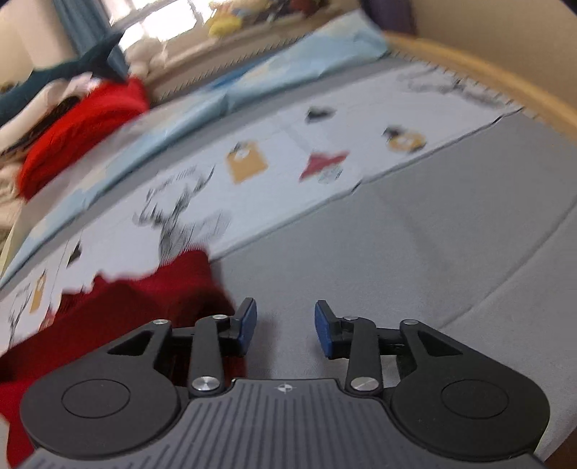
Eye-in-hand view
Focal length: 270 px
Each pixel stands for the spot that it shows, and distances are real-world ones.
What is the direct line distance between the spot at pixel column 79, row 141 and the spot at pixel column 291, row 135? Approximately 685 millimeters.
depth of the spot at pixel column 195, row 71 The camera is 1017 millimeters from the spot at pixel column 195, row 71.
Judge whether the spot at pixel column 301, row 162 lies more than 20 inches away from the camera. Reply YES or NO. NO
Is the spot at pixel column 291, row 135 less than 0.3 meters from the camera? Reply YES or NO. NO
